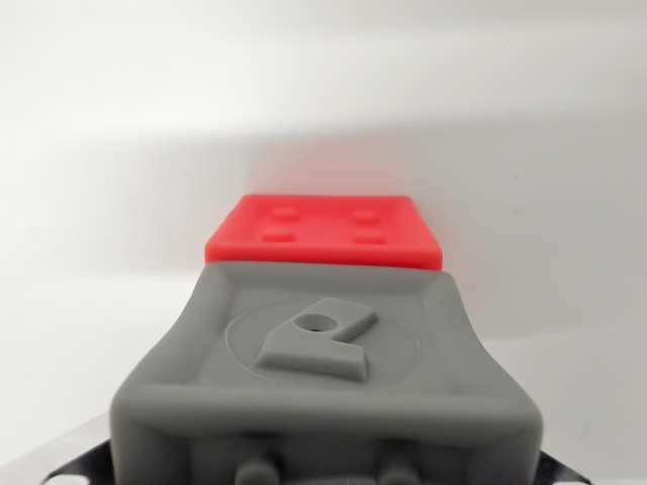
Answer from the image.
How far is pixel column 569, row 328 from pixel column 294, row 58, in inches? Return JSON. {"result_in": 5.1}
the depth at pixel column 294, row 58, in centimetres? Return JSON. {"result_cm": 15.3}
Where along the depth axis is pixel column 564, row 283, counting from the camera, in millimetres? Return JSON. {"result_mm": 173}
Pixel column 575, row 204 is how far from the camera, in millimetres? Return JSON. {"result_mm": 165}
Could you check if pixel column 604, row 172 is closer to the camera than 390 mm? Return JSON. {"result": true}
